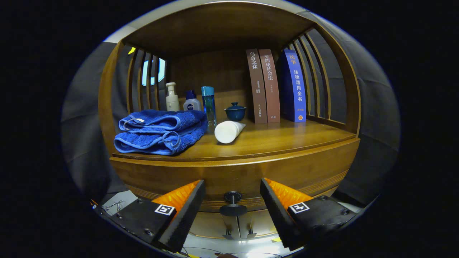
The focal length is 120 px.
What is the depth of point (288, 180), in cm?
13.3
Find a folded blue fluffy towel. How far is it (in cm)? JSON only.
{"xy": [161, 130], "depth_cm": 16.3}
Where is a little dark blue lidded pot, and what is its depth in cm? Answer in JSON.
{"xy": [235, 111], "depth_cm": 35.2}
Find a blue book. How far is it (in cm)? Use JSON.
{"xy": [294, 86], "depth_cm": 26.9}
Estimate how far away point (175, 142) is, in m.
0.149
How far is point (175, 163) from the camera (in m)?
0.138
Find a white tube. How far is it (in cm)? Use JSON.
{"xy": [228, 131], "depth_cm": 17.8}
